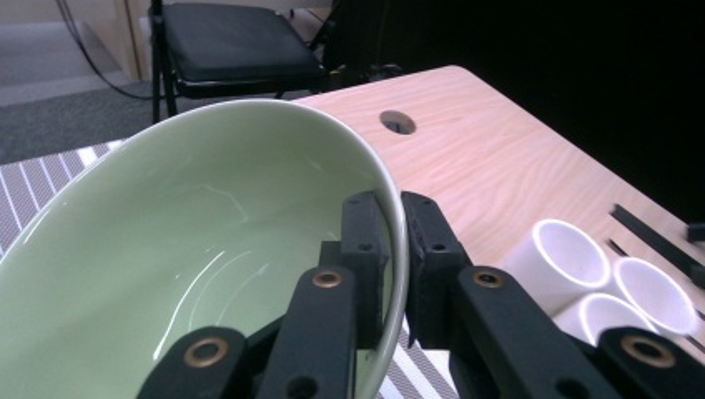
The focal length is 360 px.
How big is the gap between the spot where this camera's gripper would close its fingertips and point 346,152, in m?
0.033

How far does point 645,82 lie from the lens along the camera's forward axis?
3.018ft

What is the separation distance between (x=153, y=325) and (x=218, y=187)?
0.067 m

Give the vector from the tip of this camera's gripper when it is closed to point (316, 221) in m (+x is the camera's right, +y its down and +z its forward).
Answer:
(-0.027, 0.003, 0.057)

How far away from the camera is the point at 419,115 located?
19.20 inches

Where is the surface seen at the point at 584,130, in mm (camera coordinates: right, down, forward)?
(686, -205, 1063)

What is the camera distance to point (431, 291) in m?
0.078

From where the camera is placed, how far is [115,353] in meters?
0.137

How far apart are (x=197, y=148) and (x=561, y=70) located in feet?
3.931

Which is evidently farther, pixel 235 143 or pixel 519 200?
pixel 519 200

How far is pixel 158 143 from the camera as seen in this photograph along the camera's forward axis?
5.85 inches

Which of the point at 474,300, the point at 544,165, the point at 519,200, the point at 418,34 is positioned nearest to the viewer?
the point at 474,300

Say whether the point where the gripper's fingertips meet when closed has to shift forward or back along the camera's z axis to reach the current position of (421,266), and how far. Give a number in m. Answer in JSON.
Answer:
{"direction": "back", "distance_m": 0.035}

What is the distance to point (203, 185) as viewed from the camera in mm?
168

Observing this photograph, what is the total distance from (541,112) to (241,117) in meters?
1.214

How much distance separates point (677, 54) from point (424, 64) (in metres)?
0.792

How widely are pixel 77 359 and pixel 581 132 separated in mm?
1254

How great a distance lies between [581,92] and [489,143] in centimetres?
77.1

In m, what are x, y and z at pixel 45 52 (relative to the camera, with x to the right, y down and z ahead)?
(-1.093, -0.523, 1.272)

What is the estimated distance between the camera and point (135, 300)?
15.5cm

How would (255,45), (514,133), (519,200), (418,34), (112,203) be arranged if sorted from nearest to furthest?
(112,203) → (519,200) → (514,133) → (255,45) → (418,34)

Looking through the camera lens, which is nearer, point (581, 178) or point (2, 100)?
point (581, 178)

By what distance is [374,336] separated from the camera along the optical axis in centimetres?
7.8

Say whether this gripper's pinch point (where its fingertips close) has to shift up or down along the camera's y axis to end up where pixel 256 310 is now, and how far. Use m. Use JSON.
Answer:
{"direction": "down", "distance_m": 0.044}

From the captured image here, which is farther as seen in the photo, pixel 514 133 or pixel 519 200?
pixel 514 133

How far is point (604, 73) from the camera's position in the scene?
0.984 meters

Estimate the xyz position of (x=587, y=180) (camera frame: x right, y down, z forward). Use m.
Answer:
(0.321, -0.026, 0.491)
